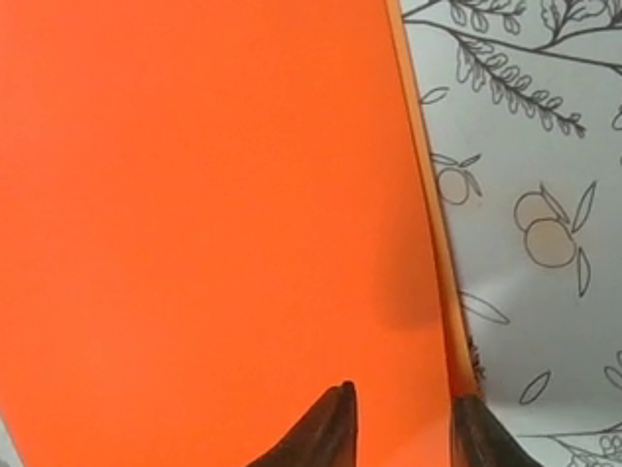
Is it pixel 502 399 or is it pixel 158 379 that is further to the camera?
pixel 158 379

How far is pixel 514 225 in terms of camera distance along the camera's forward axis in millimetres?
129

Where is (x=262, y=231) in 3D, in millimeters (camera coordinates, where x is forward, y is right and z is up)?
(179, -10, 0)

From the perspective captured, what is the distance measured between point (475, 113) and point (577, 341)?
0.139 ft

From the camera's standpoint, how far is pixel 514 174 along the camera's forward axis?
12.5 centimetres

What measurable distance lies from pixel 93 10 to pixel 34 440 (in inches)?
9.08

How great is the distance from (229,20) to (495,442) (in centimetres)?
9.9

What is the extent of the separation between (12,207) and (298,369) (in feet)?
0.444

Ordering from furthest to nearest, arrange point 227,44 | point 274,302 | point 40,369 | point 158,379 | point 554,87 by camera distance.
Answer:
point 40,369
point 158,379
point 274,302
point 227,44
point 554,87

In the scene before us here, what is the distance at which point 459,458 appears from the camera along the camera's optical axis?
125mm

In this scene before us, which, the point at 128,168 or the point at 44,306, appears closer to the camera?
the point at 128,168

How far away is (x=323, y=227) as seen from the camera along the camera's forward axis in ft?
0.534

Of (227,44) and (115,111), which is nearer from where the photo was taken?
(227,44)

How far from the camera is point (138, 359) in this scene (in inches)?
9.85

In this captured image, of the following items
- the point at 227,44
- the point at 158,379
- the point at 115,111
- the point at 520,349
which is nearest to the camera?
the point at 520,349

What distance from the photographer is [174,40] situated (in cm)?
17.7

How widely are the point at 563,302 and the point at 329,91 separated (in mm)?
58

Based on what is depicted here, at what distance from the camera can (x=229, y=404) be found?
220 mm

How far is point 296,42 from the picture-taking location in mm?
150

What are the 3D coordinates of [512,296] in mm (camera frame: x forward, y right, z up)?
(134, 36, -11)

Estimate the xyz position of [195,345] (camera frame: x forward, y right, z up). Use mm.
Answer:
(221, -32, -32)

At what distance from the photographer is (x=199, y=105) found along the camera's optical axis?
0.179 metres

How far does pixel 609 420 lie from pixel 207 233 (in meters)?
0.107
